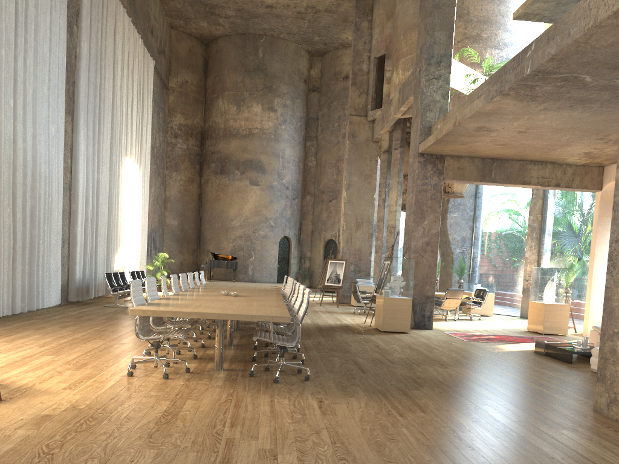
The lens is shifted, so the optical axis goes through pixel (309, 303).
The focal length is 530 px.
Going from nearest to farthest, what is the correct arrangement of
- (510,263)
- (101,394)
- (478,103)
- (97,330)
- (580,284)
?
(101,394) → (478,103) → (97,330) → (580,284) → (510,263)

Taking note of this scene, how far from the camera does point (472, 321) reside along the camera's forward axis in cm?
1468

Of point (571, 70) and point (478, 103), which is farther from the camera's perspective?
point (478, 103)

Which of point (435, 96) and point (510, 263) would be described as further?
point (510, 263)

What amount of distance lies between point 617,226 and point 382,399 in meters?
2.80

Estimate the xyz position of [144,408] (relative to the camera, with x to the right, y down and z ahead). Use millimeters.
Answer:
(-1401, 888, 4517)

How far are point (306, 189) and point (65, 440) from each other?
78.7 feet

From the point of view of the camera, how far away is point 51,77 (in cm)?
1100

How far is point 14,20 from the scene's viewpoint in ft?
30.7

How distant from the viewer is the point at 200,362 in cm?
663

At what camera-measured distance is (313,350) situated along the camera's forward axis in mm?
8117

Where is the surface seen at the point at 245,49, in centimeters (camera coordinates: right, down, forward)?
(-289, -1150, 2405)

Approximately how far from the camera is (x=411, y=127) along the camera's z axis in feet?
39.8

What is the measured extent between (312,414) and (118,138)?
1407 centimetres

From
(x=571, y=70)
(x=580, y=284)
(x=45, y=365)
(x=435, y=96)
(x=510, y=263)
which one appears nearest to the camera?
(x=45, y=365)

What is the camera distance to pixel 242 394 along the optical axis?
5.15 m

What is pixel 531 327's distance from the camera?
1263cm

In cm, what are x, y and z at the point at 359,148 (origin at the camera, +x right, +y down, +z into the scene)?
(172, -535, 1833)

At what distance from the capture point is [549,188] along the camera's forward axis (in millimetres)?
12047

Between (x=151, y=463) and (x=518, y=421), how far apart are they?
3.20 meters

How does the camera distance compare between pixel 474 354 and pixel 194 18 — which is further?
pixel 194 18

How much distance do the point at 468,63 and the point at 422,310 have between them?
724cm

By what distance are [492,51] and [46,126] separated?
11.3 metres
